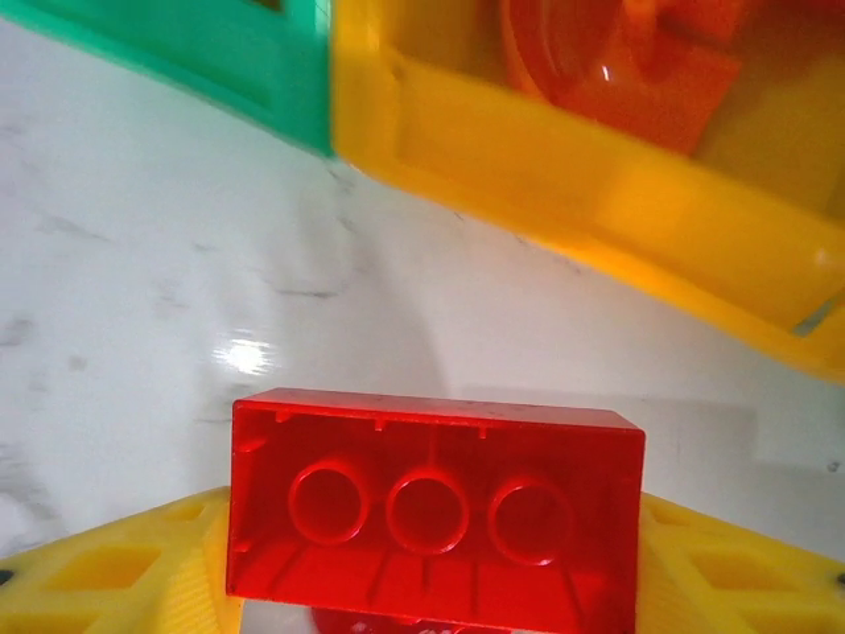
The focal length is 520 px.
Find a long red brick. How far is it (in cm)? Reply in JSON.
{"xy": [436, 509], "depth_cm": 8.2}
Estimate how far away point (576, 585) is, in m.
0.08
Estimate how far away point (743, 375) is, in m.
0.13
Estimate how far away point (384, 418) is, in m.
0.08
